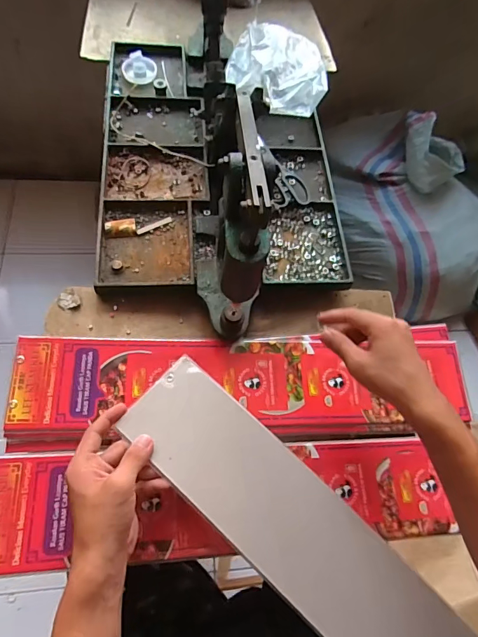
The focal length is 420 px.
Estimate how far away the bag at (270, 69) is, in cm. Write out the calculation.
Opposite edges: (237, 42), (323, 97)
Physical size ≈ 18.4 cm
Apparent size = √((323 − 237)² + (97 − 42)²) = 102 px
Distance = focal length × physical size ÷ apparent size = 420 × 18.4 ÷ 102 = 75.8 cm
